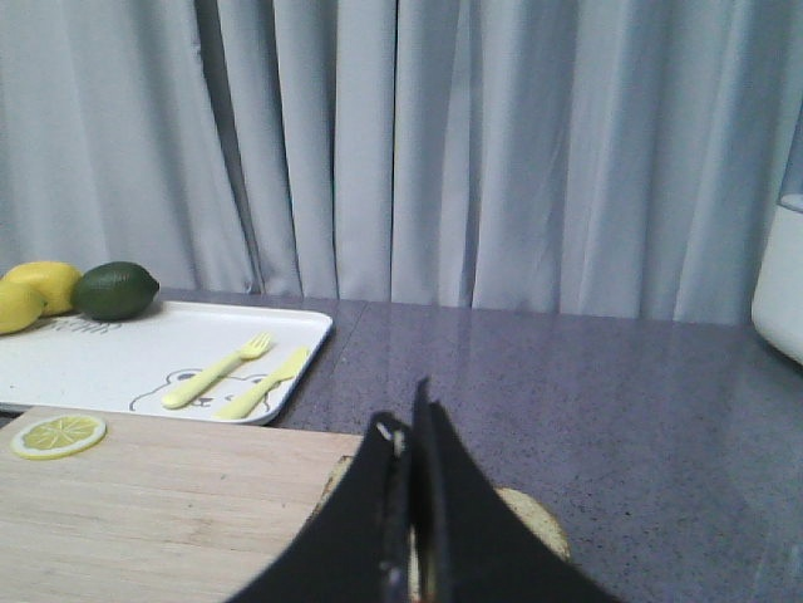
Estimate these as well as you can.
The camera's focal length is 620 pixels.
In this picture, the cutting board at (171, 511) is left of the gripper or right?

left

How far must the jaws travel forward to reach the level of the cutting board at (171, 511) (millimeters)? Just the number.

199

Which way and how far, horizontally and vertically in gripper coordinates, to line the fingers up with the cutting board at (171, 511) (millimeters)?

138 to the left, then 182 down

